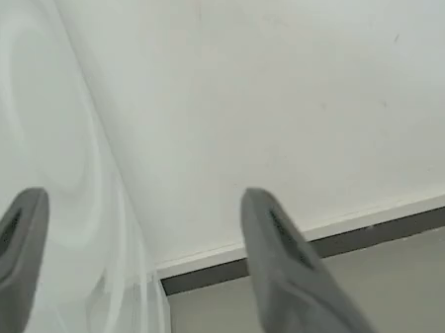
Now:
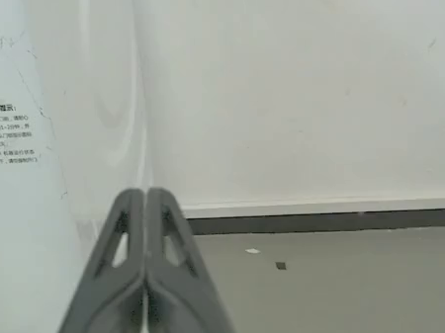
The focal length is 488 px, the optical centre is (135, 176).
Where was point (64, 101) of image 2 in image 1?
out of view
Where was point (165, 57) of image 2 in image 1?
[126, 111]
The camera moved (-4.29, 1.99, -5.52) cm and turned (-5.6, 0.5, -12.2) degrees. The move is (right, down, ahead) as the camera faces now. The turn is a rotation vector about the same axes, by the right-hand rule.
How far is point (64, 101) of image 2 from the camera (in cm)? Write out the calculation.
Match in image 1: out of view, so can't triangulate
Depth ≈ 37.5 cm
